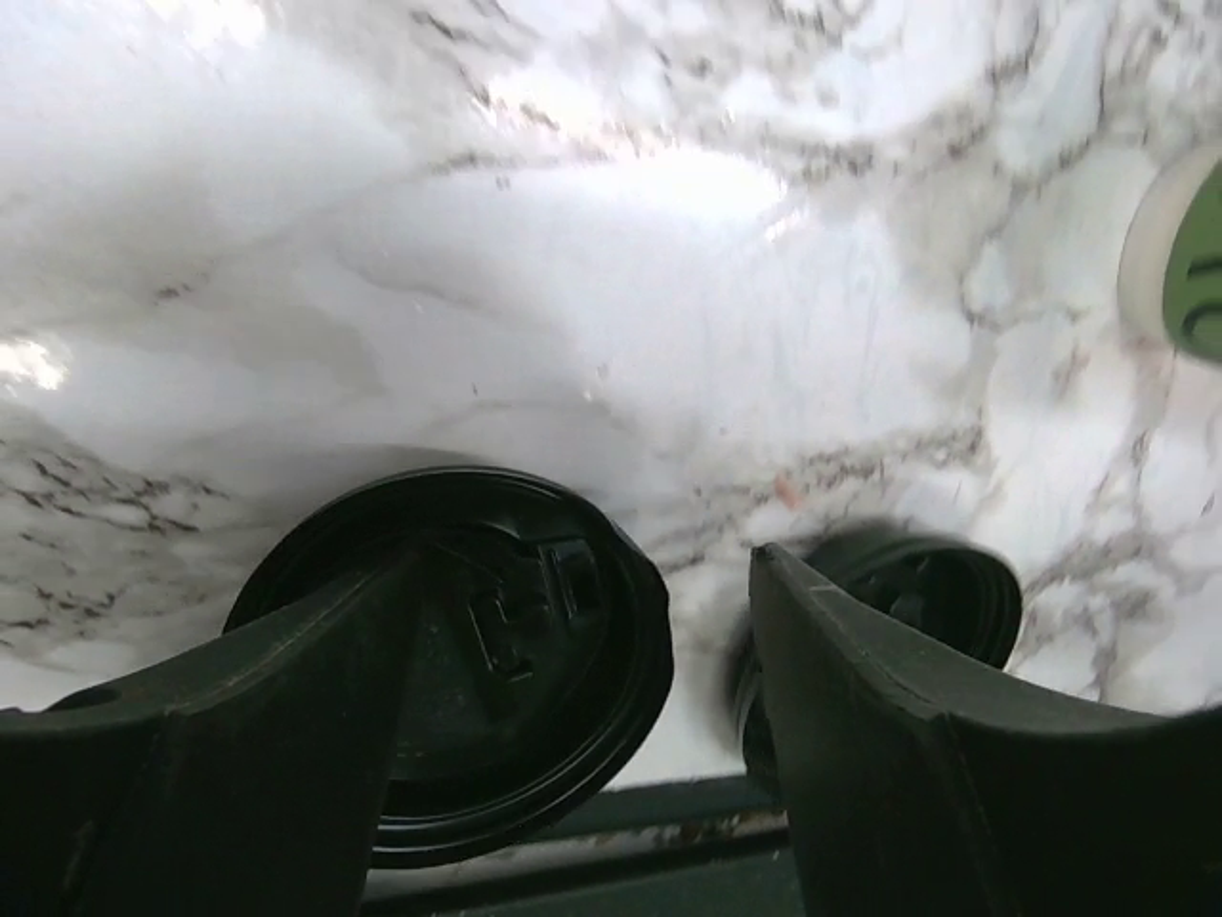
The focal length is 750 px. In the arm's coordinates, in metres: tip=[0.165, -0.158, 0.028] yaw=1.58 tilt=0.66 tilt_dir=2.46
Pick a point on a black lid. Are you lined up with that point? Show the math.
Black lid: pixel (541, 673)
Where the gripper would land if lowered straight down: (565, 541)
Offset right in the image ~ -0.007 m
Offset up in the image ~ -0.031 m
Image right, in the arm's axes = (cos(yaw), sin(yaw)) = (cos(1.58), sin(1.58)) = (-0.009, 1.000)
Image up, in the arm's axes = (-sin(yaw), cos(yaw)) = (-1.000, -0.009)
Move = offset right * image right + offset up * image up = -0.007 * (-0.009, 1.000) + (-0.031) * (-1.000, -0.009) = (0.031, -0.007) m
New position = tip + move = (0.165, -0.158) + (0.031, -0.007) = (0.196, -0.165) m
Length of the move = sqrt(0.031**2 + (-0.007)**2) = 0.032 m
Lined up (within 0.02 m)? 0.032 >= 0.02, so no
